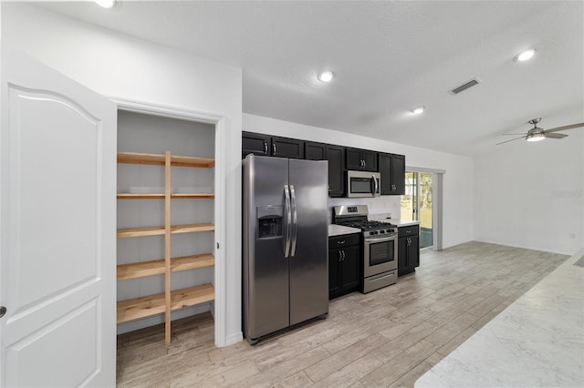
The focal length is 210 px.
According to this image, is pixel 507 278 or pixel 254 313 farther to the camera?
pixel 507 278

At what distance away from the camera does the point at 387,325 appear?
246 centimetres

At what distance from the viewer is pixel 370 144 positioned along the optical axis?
4.48 meters

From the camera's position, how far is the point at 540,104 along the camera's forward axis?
3645 mm

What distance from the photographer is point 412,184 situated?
18.1ft

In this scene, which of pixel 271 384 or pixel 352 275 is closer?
pixel 271 384

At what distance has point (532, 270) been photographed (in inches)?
164

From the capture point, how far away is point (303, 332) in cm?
232

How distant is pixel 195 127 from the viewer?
260 centimetres

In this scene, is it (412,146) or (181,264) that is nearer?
(181,264)

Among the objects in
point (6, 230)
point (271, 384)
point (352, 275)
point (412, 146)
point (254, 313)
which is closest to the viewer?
point (6, 230)

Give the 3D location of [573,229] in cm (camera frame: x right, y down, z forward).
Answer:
(674, 84, 512)

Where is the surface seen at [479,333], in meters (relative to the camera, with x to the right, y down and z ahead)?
(0.78, 0.58, 0.89)

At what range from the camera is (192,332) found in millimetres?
2312

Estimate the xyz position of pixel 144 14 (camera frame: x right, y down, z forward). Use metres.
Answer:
(-1.10, -1.35, 1.60)

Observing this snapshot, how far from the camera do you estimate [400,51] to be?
216 cm

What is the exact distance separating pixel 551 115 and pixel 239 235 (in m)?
6.16

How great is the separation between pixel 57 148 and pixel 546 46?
14.8ft

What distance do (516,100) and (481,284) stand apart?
306 cm

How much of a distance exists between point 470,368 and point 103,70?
2.75m

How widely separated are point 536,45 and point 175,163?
13.8 ft

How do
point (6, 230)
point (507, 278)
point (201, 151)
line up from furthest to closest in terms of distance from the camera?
1. point (507, 278)
2. point (201, 151)
3. point (6, 230)

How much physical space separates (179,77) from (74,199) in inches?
51.1
